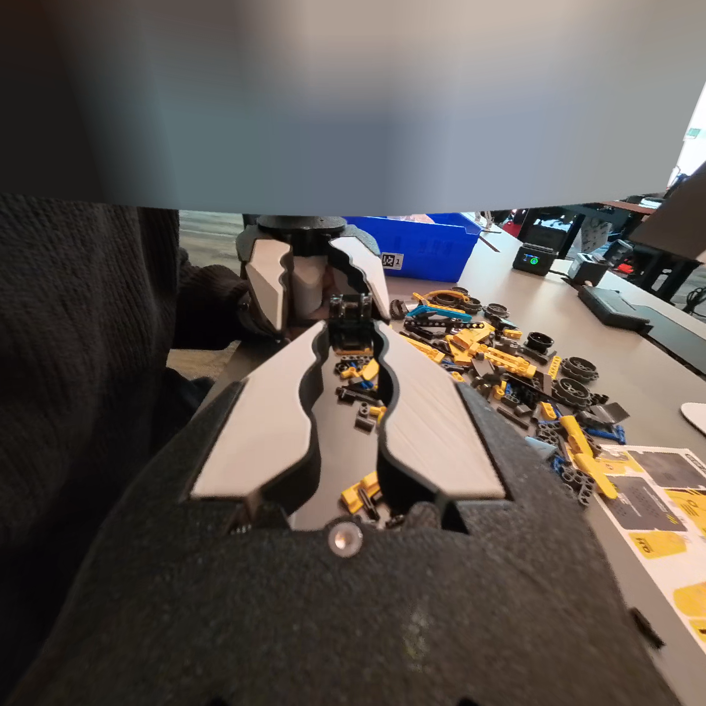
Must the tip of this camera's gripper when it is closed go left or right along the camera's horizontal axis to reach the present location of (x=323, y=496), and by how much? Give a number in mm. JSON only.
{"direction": "left", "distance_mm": 21}

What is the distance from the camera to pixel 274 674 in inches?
1.52

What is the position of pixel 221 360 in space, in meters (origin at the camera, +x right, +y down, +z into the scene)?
(-0.629, 0.038, 1.412)

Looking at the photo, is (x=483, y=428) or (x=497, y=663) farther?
(x=483, y=428)

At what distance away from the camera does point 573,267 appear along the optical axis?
650 mm

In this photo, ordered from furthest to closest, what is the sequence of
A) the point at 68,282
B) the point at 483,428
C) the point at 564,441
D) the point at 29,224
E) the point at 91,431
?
the point at 564,441
the point at 91,431
the point at 68,282
the point at 29,224
the point at 483,428

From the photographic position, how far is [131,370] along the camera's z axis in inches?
9.00

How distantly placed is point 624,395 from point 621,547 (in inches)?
8.06

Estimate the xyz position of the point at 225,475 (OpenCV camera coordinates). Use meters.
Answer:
(-0.029, 0.028, 0.067)

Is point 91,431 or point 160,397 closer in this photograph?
point 91,431

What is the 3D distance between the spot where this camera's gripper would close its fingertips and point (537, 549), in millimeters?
115

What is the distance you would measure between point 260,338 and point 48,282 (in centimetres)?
20.5

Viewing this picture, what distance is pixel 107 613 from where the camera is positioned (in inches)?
1.84

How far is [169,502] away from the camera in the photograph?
62 millimetres

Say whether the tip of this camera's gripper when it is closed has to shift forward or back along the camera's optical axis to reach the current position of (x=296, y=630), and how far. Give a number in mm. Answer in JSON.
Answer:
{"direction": "back", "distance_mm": 110}

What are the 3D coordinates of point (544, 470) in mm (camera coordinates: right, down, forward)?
(44, 27, 68)

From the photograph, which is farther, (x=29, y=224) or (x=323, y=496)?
(x=323, y=496)

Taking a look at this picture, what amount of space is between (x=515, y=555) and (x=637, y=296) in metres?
0.80

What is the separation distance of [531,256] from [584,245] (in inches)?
125.91

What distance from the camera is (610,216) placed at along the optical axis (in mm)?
2087

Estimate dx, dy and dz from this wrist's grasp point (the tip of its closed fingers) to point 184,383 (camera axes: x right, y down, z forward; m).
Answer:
(-0.235, 0.057, 0.260)

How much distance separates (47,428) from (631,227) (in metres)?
2.82

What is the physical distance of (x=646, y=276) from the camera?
6.794ft

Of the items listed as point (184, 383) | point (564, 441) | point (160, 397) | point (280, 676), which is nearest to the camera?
point (280, 676)

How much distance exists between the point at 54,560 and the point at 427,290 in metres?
0.53

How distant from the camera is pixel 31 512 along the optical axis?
15.2 centimetres

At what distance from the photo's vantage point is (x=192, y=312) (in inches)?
12.84
